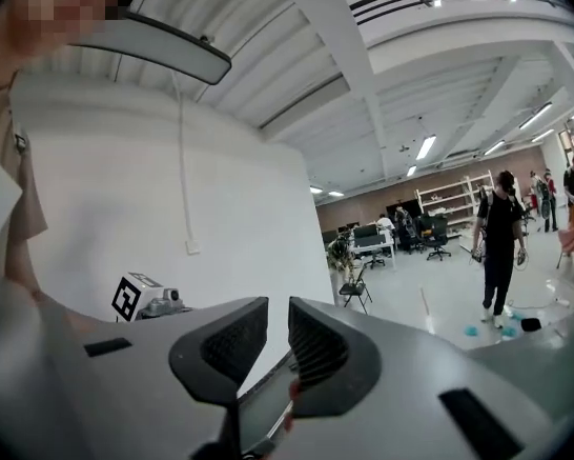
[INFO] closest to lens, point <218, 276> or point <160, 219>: point <160, 219>
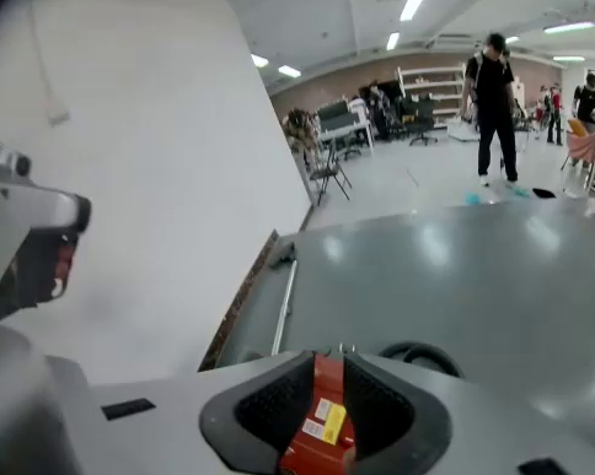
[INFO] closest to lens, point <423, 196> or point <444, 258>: point <444, 258>
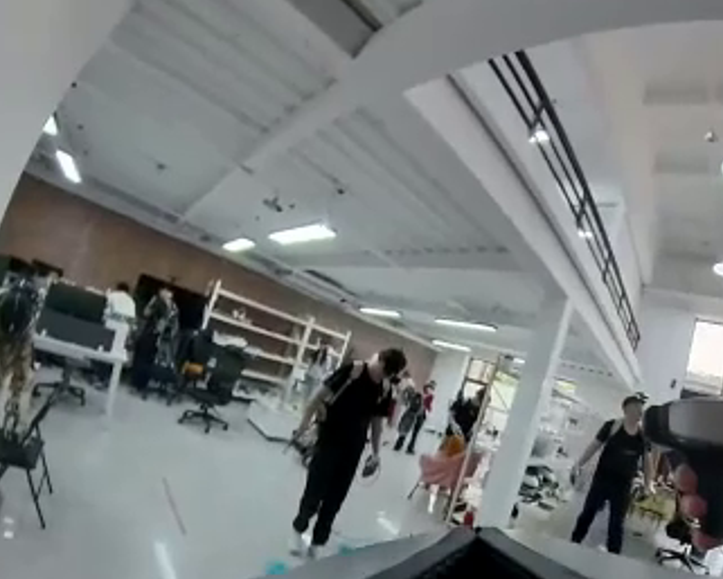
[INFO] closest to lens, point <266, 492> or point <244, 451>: point <266, 492>
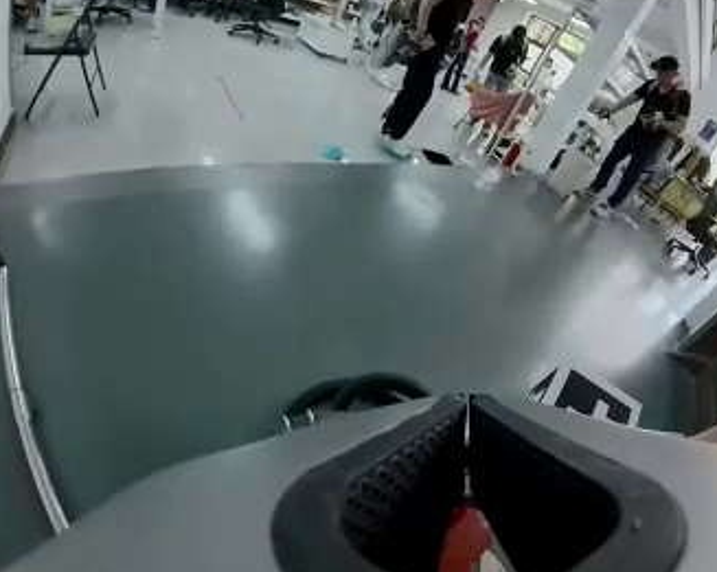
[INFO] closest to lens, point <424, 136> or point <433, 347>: point <433, 347>
